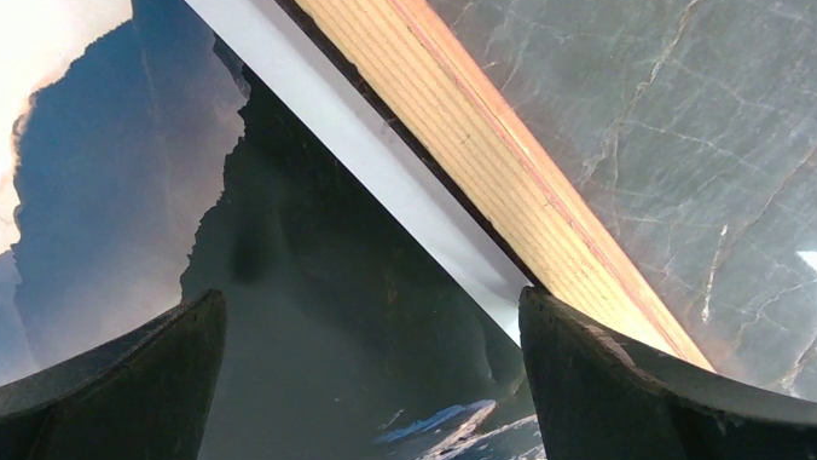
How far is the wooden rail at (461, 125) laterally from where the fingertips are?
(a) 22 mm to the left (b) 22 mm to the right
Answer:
b
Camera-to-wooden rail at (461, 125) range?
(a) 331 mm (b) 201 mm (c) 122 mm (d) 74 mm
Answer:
c
